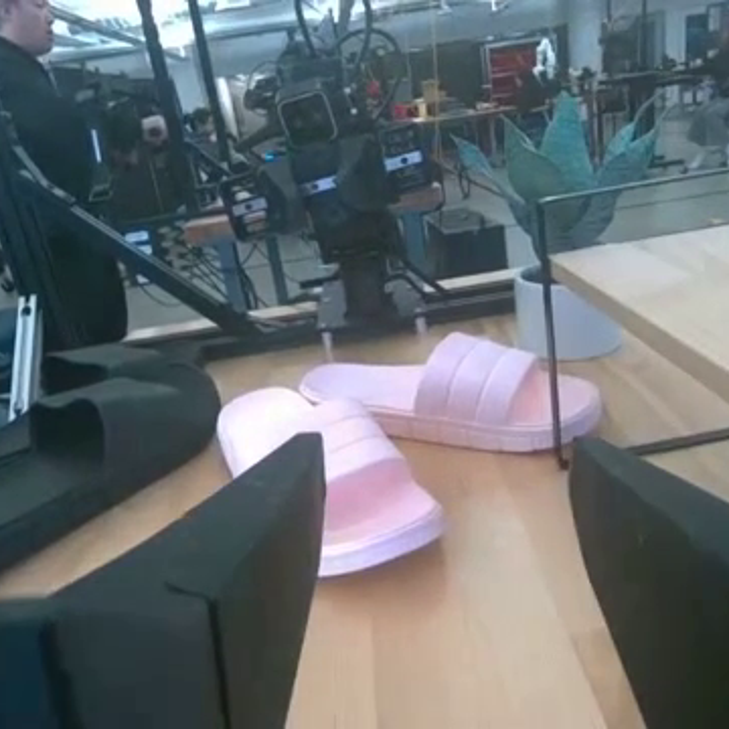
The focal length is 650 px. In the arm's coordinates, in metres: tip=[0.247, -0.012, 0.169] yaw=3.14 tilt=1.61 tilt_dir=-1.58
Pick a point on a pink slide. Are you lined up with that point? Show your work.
Pink slide: at (383, 517)
Going straight down, the gripper lands at: (483, 679)
Gap right in the picture: about -0.038 m
Gap up in the picture: about 0.235 m
Picture right, in the arm's axes = (cos(yaw), sin(yaw)) = (cos(3.14), sin(3.14)) = (-1.000, 0.002)
Picture up, in the arm's axes = (-sin(yaw), cos(yaw)) = (-0.002, -1.000)
Move = gap right * picture right + gap up * picture up = -0.038 * (-1.000, 0.002) + 0.235 * (-0.002, -1.000) = (0.038, -0.235) m
Target = tip + move = (0.247, -0.012) + (0.038, -0.235) = (0.285, -0.247) m
Distance to move = sqrt(0.038^2 + (-0.235)^2) = 0.238 m
Lined up (within 0.02 m)? 0.238 >= 0.02, so no
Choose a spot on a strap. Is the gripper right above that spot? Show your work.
Strap: at (478, 371)
Going straight down, the gripper lands at: (483, 679)
Gap right in the picture: about 0.036 m
Gap up in the picture: about 0.351 m
Picture right, in the arm's axes = (cos(yaw), sin(yaw)) = (cos(3.14), sin(3.14)) = (-1.000, 0.002)
Picture up, in the arm's axes = (-sin(yaw), cos(yaw)) = (-0.002, -1.000)
Move = gap right * picture right + gap up * picture up = 0.036 * (-1.000, 0.002) + 0.351 * (-0.002, -1.000) = (-0.037, -0.351) m
Target = tip + move = (0.247, -0.012) + (-0.037, -0.351) = (0.210, -0.363) m
Distance to move = sqrt((-0.037)^2 + (-0.351)^2) = 0.353 m
Lined up (within 0.02 m)? 0.353 >= 0.02, so no
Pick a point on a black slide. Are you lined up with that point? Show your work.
Black slide: at (122, 428)
Going straight down, the gripper lands at: (483, 679)
Gap right in the picture: about -0.237 m
Gap up in the picture: about 0.356 m
Picture right, in the arm's axes = (cos(yaw), sin(yaw)) = (cos(3.14), sin(3.14)) = (-1.000, 0.002)
Picture up, in the arm's axes = (-sin(yaw), cos(yaw)) = (-0.002, -1.000)
Move = gap right * picture right + gap up * picture up = -0.237 * (-1.000, 0.002) + 0.356 * (-0.002, -1.000) = (0.236, -0.356) m
Target = tip + move = (0.247, -0.012) + (0.236, -0.356) = (0.483, -0.368) m
Distance to move = sqrt(0.236^2 + (-0.356)^2) = 0.427 m
Lined up (within 0.02 m)? 0.427 >= 0.02, so no
